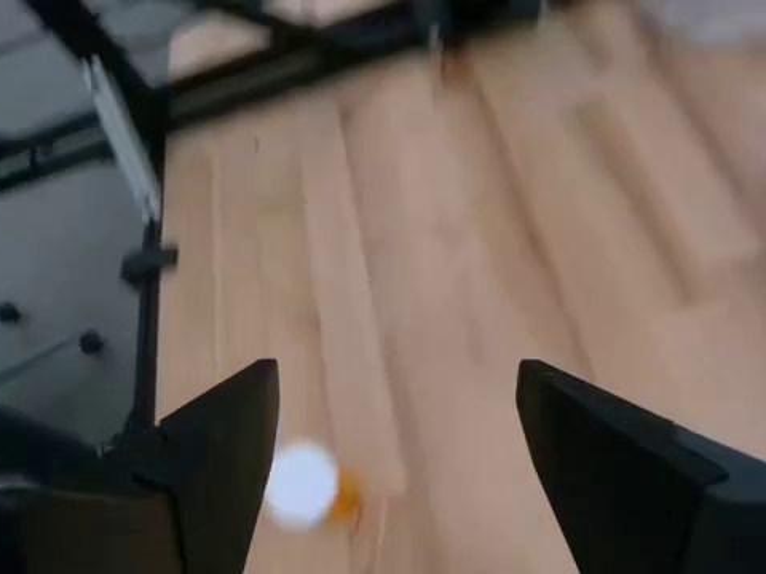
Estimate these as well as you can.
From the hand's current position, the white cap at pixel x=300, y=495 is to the left.
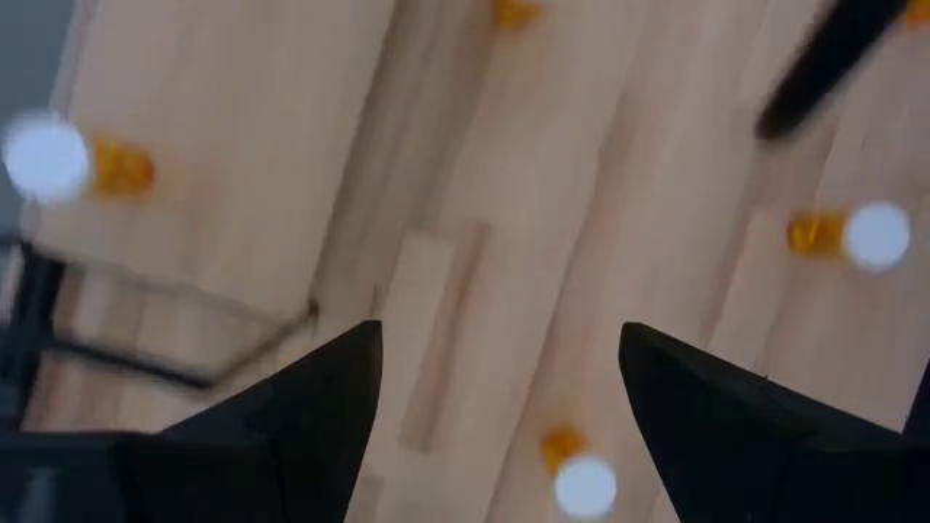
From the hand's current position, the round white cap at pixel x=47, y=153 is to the left.
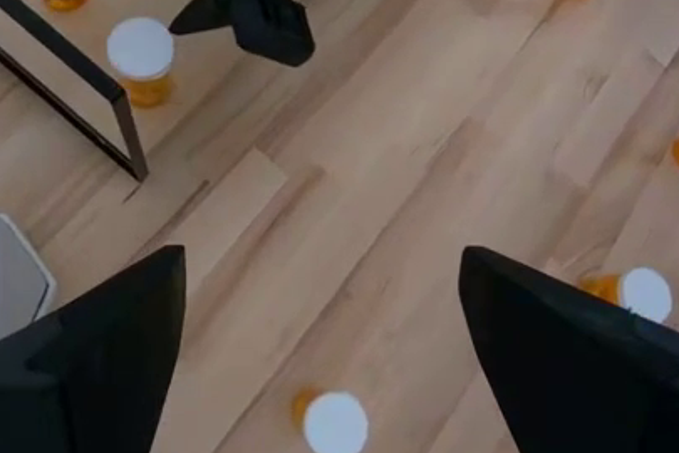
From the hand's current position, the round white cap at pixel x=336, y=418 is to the right.
